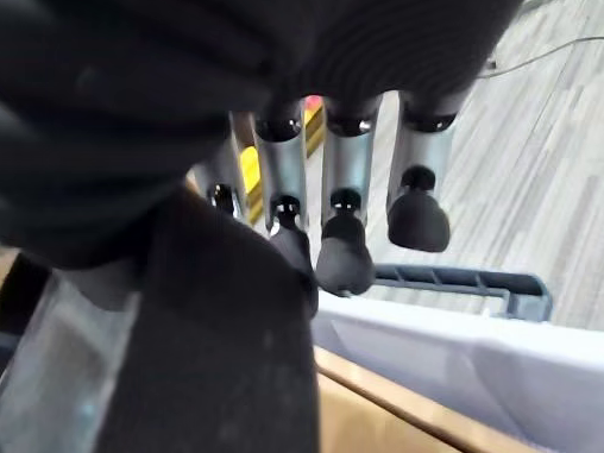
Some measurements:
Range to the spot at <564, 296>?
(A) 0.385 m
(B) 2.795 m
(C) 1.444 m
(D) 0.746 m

(D) 0.746 m

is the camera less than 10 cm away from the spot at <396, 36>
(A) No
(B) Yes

(B) Yes

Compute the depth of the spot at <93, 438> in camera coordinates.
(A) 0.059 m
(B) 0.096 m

(A) 0.059 m

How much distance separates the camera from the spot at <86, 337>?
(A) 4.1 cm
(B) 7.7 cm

(B) 7.7 cm

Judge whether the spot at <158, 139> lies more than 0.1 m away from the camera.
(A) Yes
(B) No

(B) No

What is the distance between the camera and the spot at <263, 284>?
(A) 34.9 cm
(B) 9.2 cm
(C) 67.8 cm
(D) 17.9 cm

(B) 9.2 cm

